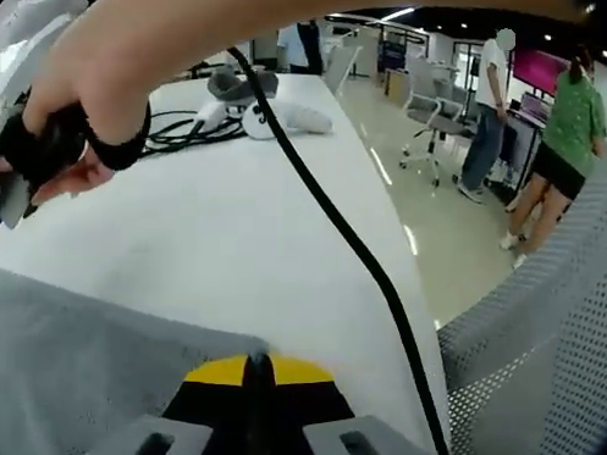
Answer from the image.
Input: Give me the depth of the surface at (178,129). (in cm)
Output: About 41.1 centimeters.
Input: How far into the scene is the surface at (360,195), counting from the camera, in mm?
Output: About 255 millimeters.
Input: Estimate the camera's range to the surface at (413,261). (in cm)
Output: About 18.6 centimeters.
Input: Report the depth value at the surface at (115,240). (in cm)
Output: About 18.0 centimeters.
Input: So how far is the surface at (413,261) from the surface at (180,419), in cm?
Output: About 18.1 centimeters.
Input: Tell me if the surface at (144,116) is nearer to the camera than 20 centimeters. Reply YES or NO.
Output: YES.
